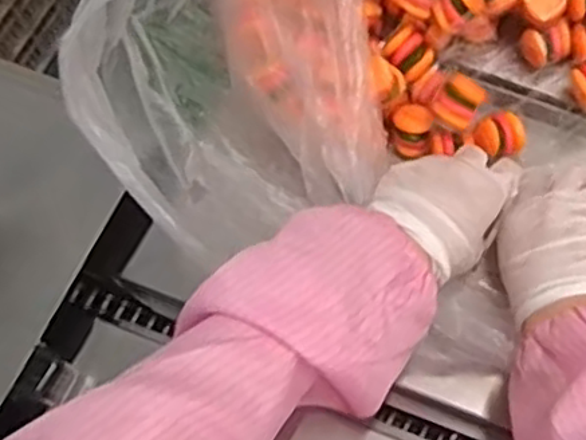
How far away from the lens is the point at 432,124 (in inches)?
21.63

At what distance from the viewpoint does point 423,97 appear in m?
0.572

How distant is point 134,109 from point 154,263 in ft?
0.362

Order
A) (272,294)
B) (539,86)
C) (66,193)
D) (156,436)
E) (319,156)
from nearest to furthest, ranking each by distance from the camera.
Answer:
(156,436) → (272,294) → (319,156) → (539,86) → (66,193)

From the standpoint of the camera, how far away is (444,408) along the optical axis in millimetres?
501

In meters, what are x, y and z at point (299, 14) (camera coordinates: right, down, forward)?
(0.007, -0.124, 0.497)

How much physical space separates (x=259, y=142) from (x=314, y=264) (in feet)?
0.507

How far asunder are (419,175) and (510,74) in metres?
0.144

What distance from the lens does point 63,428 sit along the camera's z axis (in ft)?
1.223

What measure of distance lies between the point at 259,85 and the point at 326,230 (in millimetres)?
133

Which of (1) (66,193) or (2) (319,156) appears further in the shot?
(1) (66,193)

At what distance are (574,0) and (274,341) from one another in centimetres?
32.2

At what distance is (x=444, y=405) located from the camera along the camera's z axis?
0.499m

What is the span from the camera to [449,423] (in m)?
0.501

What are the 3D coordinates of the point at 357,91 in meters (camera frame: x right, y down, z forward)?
(0.041, -0.078, 0.492)

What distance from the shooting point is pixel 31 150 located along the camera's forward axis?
63.4cm

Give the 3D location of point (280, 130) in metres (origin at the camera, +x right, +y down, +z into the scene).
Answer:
(-0.006, -0.057, 0.528)

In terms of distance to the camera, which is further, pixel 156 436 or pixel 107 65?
pixel 107 65

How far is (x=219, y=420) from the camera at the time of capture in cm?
38.7

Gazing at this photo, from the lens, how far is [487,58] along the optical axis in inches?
22.62

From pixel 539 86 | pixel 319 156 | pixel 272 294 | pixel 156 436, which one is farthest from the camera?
pixel 539 86

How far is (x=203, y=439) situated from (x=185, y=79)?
270 mm
